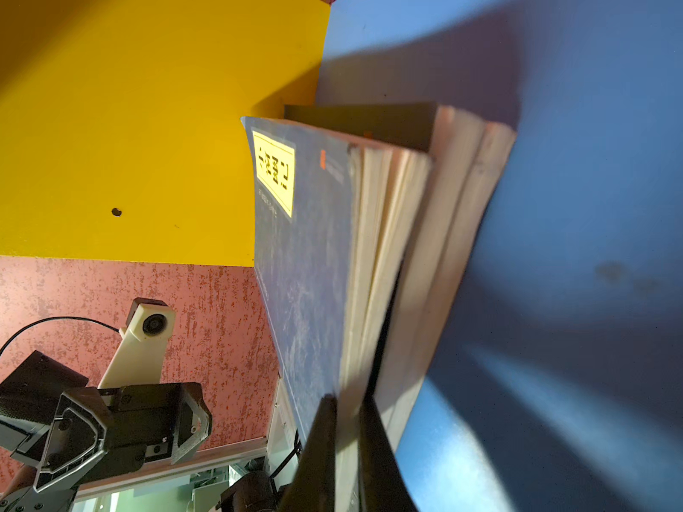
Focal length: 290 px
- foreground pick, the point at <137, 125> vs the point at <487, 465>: The point at <487, 465>
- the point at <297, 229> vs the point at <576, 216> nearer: The point at <576, 216>
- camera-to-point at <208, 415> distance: 266 mm
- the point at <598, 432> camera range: 61 mm
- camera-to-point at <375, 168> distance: 65 mm
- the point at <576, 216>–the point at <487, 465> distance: 68 mm
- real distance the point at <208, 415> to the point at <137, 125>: 231 mm
